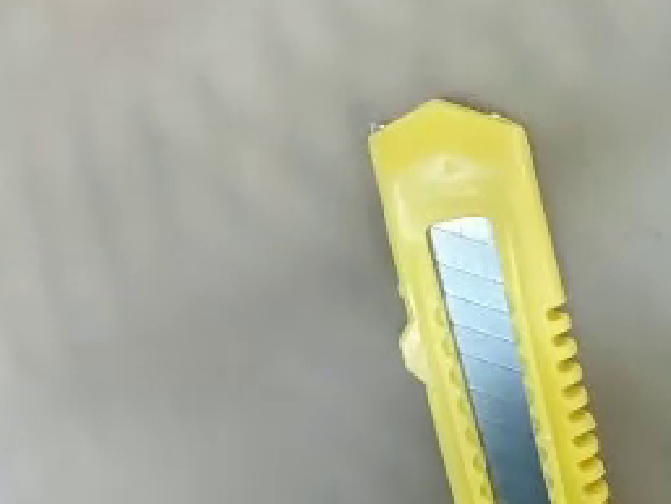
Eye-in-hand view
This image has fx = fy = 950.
(1) What's the range from the camera to the point at (364, 262), in millimeters? No need to be exact.
Solution: approx. 142 millimetres
(2) I want to know how far the point at (379, 466) is from the camera. In millimeters, please. No need to be exact.
Solution: approx. 147 millimetres
(3) need distance the point at (272, 176) to the point at (379, 466)
In millimeters, please. No need to be exact.
Solution: approx. 48 millimetres
(4) Depth estimate for the point at (207, 434), please. In millimeters, please. No need to be exact.
Solution: approx. 153 millimetres
(5) How far is the point at (66, 424) from me, looking through this camera, in millimeters? No need to be exact.
Solution: approx. 159 millimetres
(6) Say the depth of the point at (340, 74). In millimeters, please. No need to be exact.
Solution: approx. 138 millimetres
